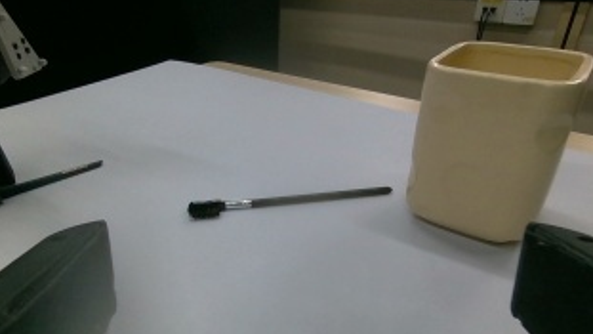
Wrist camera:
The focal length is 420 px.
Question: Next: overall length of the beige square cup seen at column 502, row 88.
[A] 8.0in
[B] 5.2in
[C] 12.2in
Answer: B

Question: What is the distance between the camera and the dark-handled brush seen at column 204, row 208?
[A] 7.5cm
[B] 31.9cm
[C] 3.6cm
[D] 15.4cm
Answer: B

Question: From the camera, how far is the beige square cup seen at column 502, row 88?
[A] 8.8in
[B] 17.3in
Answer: A

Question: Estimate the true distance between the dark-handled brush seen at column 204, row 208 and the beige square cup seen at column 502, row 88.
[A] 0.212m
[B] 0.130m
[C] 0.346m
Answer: A

